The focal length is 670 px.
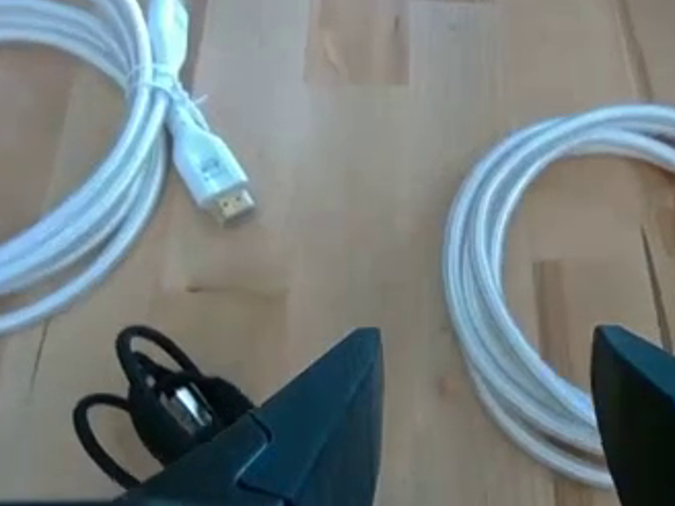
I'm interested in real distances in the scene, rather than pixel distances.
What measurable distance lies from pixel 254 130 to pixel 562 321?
5.49 inches

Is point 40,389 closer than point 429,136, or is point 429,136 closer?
point 40,389

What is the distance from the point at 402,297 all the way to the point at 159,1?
15.2 centimetres

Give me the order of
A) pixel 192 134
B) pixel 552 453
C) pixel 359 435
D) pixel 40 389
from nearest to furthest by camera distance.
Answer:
pixel 359 435 → pixel 552 453 → pixel 40 389 → pixel 192 134

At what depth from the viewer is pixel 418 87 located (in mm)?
276

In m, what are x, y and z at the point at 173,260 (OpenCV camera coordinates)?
(-0.056, 0.003, 0.248)

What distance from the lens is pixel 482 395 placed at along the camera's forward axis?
0.216 metres

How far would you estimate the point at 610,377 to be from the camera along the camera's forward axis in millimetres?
100

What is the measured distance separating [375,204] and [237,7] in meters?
0.116

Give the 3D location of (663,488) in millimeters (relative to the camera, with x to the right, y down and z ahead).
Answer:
(42, 30, 81)

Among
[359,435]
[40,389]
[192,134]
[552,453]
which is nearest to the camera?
[359,435]

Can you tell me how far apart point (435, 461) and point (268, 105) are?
15.3cm

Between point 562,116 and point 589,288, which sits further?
point 562,116

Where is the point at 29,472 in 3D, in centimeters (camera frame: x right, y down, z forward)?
(-9.2, 6.7, 21.9)

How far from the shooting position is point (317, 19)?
29.6 centimetres

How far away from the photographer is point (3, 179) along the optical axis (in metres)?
0.266

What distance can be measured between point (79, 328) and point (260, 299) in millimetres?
60

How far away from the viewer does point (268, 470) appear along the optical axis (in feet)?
0.211

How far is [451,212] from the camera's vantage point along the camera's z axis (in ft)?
0.774

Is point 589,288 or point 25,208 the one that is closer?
point 589,288

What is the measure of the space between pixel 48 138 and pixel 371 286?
0.138 metres

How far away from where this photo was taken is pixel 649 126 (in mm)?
246

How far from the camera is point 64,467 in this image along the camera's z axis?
0.219 m
